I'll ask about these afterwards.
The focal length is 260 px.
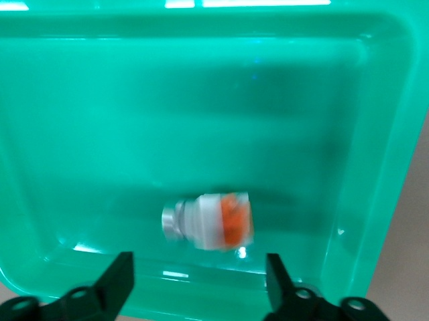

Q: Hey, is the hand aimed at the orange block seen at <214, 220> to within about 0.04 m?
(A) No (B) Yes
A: B
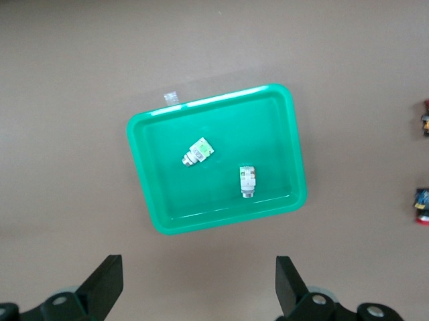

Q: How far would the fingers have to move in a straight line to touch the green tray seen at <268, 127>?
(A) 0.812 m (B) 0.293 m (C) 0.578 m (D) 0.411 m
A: D
